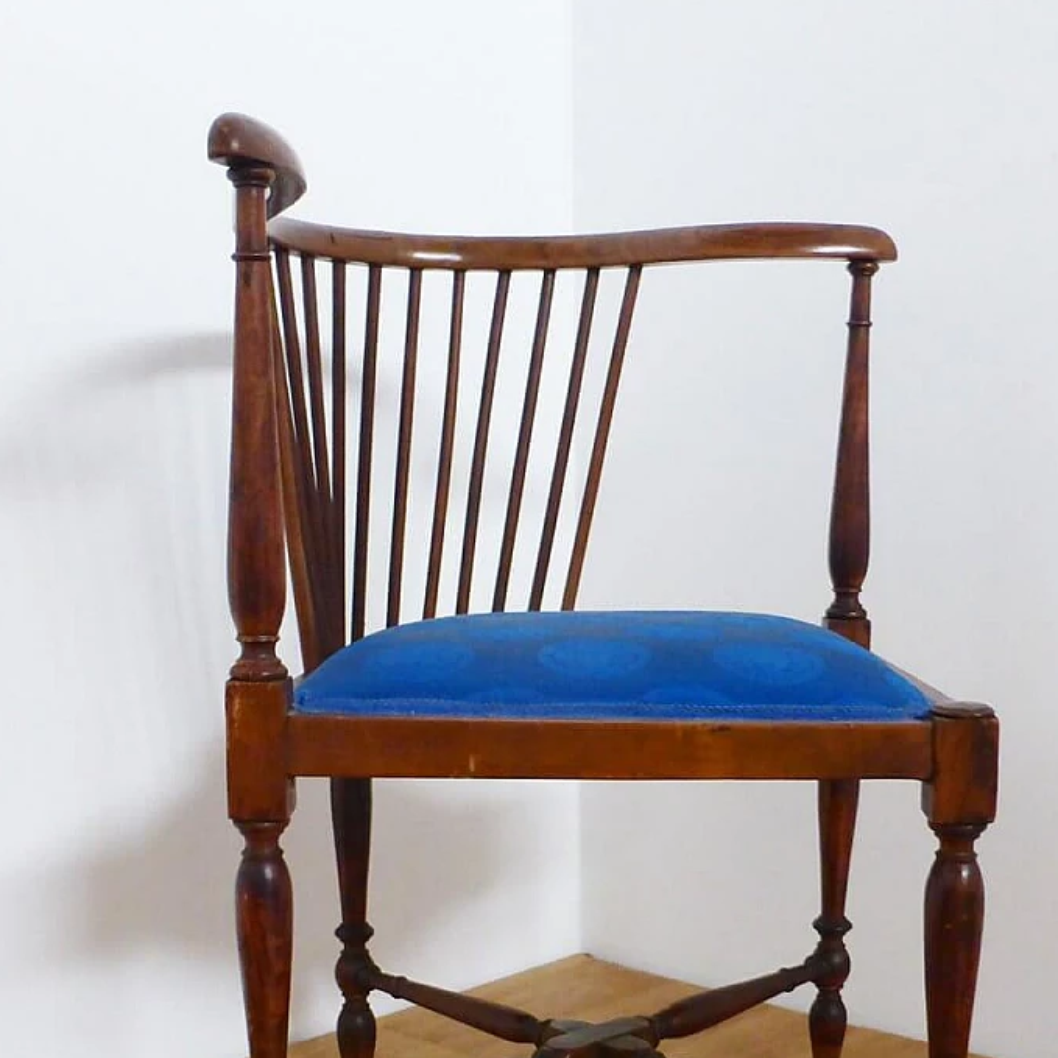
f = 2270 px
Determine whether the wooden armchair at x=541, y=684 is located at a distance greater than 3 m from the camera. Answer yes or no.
No.
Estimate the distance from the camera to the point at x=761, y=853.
2.04 m.
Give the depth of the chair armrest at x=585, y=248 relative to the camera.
1.67 m.
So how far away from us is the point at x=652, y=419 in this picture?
2.09 m.
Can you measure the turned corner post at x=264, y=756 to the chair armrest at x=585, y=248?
0.51 m.
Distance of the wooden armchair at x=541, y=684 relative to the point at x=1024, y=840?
0.61 m.
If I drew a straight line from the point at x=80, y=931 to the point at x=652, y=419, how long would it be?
0.70 m.
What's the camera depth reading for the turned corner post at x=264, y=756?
1.38 m.
